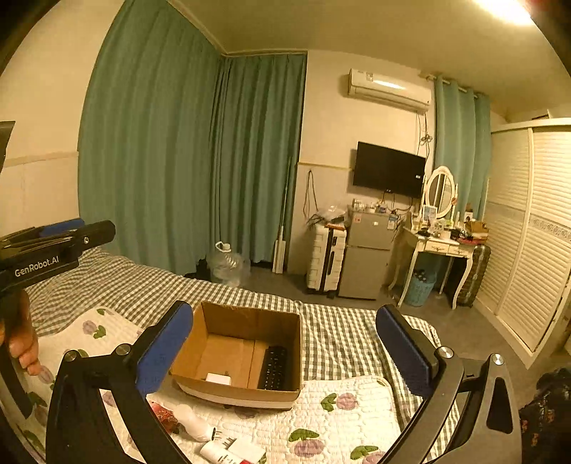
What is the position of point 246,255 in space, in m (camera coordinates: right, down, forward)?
(-0.440, 0.184, 2.476)

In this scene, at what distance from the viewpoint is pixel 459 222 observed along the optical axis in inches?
70.96

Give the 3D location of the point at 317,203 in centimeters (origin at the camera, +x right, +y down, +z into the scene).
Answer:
(32.3, -36.3, 217.7)

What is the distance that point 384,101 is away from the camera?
1.76 m

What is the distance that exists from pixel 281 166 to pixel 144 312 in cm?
196.2

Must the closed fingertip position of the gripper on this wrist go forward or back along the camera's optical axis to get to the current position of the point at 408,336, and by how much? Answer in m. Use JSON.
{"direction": "back", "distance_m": 0.056}

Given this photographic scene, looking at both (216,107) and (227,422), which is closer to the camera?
(227,422)

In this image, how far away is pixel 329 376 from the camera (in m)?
0.41

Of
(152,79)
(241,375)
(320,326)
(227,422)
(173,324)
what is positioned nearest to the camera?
(173,324)

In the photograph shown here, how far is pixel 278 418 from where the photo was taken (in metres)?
0.32

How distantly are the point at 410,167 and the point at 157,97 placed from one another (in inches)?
90.17

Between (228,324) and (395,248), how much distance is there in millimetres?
2026

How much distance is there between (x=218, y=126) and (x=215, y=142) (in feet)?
0.62

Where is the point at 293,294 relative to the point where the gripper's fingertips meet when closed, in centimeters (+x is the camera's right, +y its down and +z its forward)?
(7.9, 47.1, 187.6)

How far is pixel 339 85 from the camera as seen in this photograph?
1817 mm

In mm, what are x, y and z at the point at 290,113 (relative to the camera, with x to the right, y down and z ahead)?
(53, -1296, 2008)

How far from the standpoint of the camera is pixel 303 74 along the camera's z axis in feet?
6.04

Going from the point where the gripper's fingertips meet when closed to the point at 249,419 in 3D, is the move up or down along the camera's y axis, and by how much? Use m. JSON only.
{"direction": "down", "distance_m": 0.301}

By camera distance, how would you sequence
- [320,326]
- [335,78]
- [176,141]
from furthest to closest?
[335,78]
[176,141]
[320,326]

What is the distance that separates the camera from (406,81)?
64.86 inches

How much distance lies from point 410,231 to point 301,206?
1.11 meters

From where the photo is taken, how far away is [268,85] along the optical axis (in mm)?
1939

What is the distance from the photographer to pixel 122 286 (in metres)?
0.56

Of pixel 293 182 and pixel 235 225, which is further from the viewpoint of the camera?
pixel 235 225

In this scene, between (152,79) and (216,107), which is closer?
(152,79)

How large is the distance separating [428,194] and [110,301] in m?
2.46

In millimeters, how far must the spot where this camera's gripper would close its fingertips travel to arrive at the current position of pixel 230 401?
326
